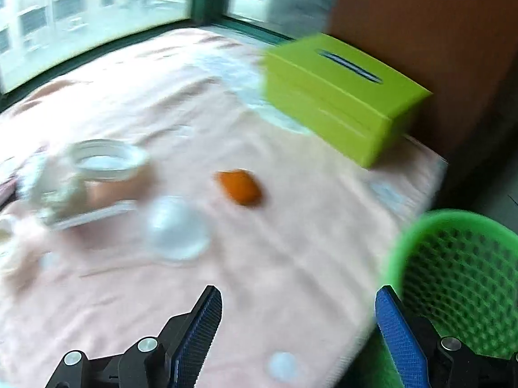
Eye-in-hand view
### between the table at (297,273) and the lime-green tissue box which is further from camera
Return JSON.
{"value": "lime-green tissue box"}

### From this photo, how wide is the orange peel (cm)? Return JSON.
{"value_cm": 3.5}

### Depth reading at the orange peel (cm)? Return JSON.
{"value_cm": 27.4}

